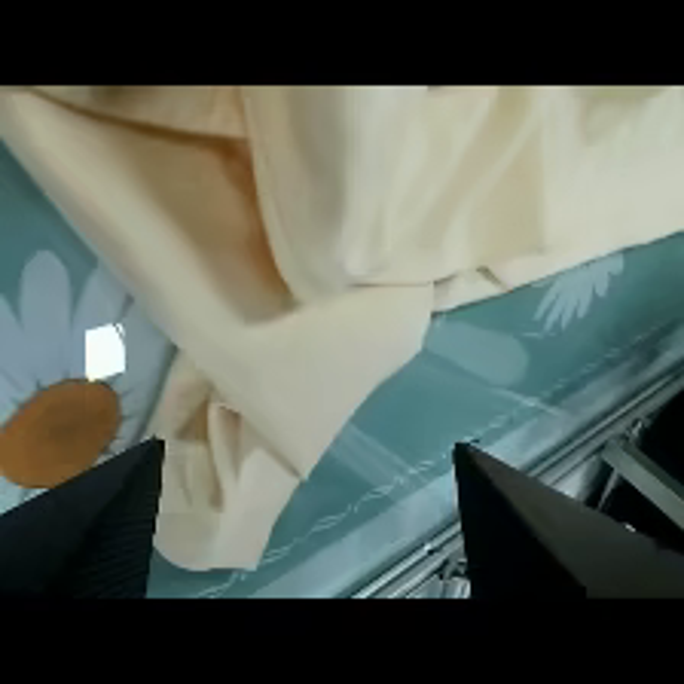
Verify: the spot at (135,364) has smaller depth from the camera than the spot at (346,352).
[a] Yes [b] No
a
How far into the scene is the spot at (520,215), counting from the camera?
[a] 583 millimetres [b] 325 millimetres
b
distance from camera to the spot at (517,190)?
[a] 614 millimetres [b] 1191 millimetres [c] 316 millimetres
c
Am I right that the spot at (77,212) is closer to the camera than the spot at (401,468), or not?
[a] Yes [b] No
a
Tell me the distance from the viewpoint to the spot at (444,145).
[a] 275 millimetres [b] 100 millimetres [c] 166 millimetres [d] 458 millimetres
a
